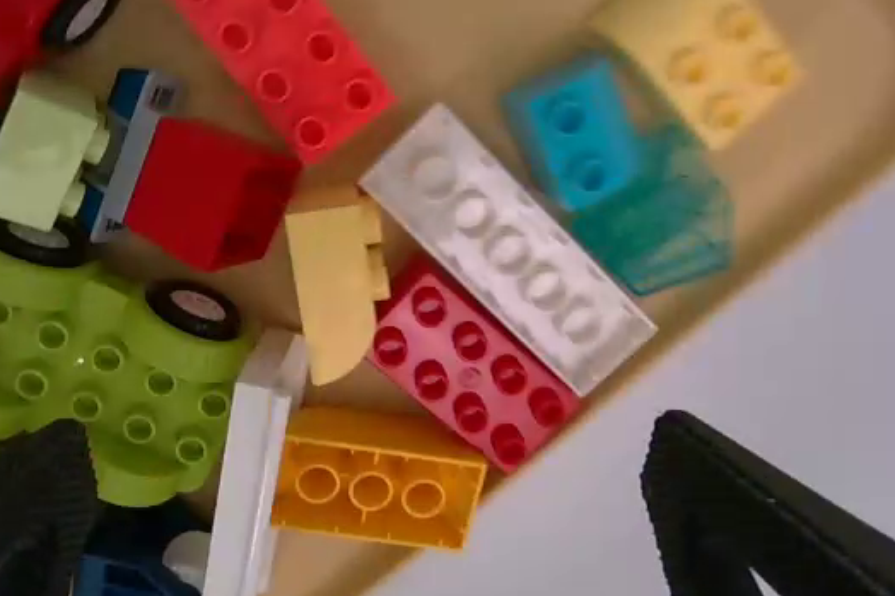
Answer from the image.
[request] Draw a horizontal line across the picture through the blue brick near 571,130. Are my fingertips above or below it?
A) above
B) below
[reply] B
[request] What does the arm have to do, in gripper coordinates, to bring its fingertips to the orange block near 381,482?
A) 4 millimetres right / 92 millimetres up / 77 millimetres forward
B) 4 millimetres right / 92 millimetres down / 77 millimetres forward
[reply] B
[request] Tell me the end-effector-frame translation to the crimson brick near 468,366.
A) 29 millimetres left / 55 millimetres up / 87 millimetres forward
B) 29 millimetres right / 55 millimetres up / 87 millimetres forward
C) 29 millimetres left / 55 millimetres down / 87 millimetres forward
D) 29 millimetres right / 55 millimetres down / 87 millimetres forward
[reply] D
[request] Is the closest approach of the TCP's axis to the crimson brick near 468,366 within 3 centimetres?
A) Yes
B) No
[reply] B
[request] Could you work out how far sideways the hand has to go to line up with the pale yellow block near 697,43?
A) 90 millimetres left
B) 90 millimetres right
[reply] B
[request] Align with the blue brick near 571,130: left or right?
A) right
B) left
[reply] A
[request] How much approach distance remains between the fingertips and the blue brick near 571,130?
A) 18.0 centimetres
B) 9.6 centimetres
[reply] B
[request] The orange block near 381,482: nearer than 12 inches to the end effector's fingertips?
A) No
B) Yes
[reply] B
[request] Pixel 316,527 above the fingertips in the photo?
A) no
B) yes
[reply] A
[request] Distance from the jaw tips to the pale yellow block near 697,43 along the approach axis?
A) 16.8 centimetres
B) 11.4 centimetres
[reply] B
